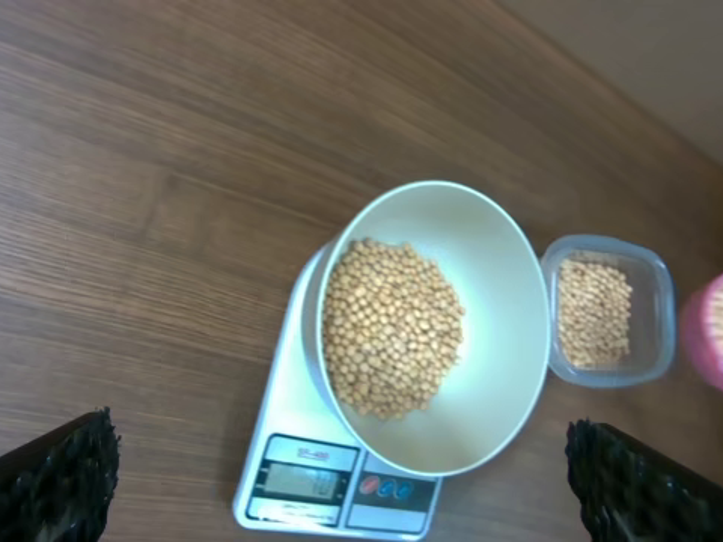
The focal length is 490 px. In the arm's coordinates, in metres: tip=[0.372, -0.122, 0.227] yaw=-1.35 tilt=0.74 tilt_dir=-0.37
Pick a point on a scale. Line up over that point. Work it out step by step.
Scale: at (318, 488)
Going straight down, the gripper lands at: (178, 372)
Gap right in the picture ≈ 0.091 m
Gap up in the picture ≈ -0.077 m
Picture right, in the arm's axes = (cos(yaw), sin(yaw)) = (cos(-1.35), sin(-1.35)) = (0.219, -0.976)
Picture up, in the arm's axes = (-sin(yaw), cos(yaw)) = (0.976, 0.219)
Move = gap right × picture right + gap up × picture up = 0.091 × (0.219, -0.976) + (-0.077) × (0.976, 0.219) = (-0.055, -0.106) m
Target = tip + move = (0.372, -0.122) + (-0.055, -0.106) = (0.317, -0.228) m
Length of the move = √((-0.055)² + (-0.106)²) = 0.119 m
Lined up already (within 0.02 m)? 0.119 ≥ 0.02, so no
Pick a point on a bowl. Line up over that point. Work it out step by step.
Bowl: at (436, 216)
Going straight down, the gripper lands at: (178, 372)
Gap right in the picture ≈ 0.147 m
Gap up in the picture ≈ 0.103 m
Picture right, in the arm's axes = (cos(yaw), sin(yaw)) = (cos(-1.35), sin(-1.35)) = (0.219, -0.976)
Picture up, in the arm's axes = (-sin(yaw), cos(yaw)) = (0.976, 0.219)
Move = gap right × picture right + gap up × picture up = 0.147 × (0.219, -0.976) + 0.103 × (0.976, 0.219) = (0.133, -0.121) m
Target = tip + move = (0.372, -0.122) + (0.133, -0.121) = (0.505, -0.243) m
Length of the move = √(0.133² + (-0.121)²) = 0.180 m
Lined up already (within 0.02 m)? 0.180 ≥ 0.02, so no
